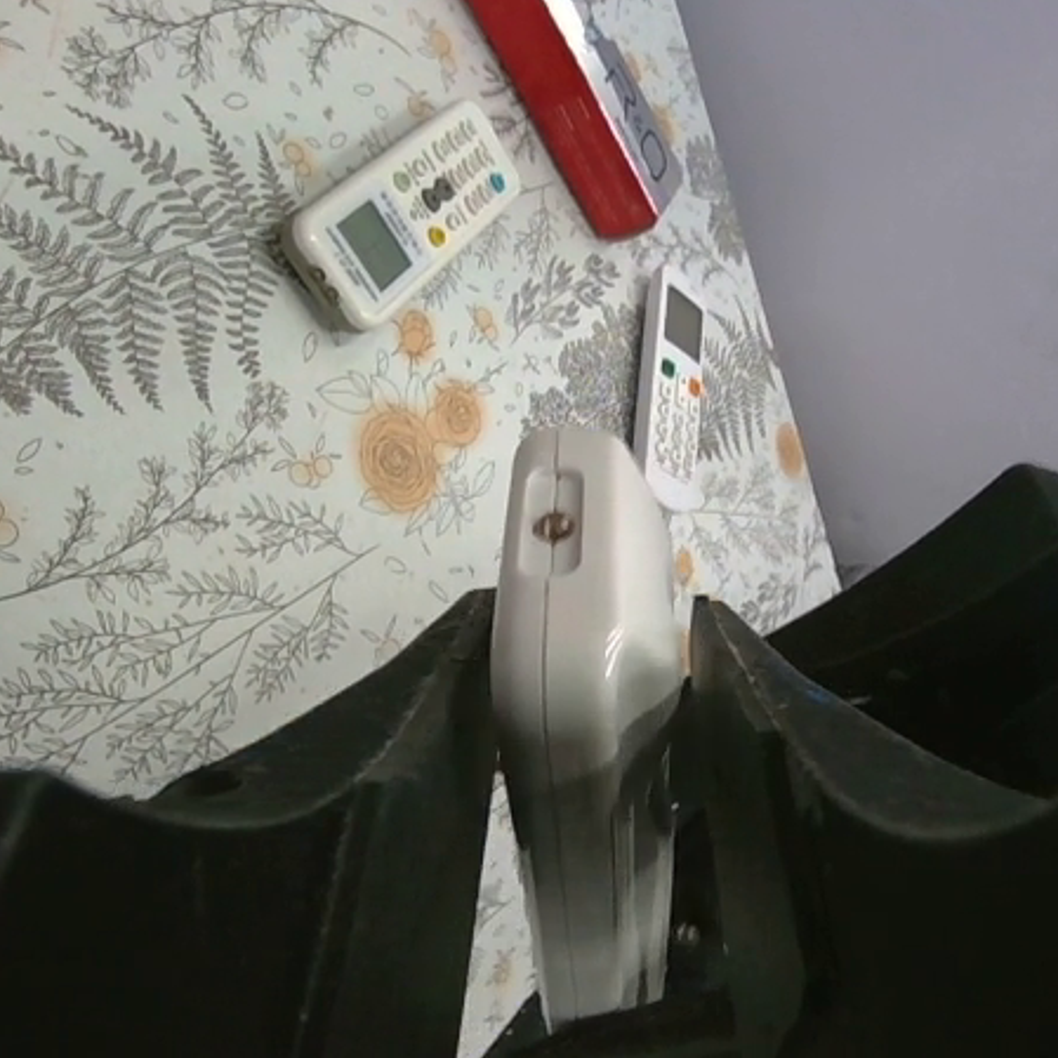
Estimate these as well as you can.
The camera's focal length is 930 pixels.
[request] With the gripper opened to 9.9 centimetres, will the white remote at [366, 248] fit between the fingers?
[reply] Yes
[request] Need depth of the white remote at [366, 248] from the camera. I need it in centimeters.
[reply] Approx. 34.7 centimetres
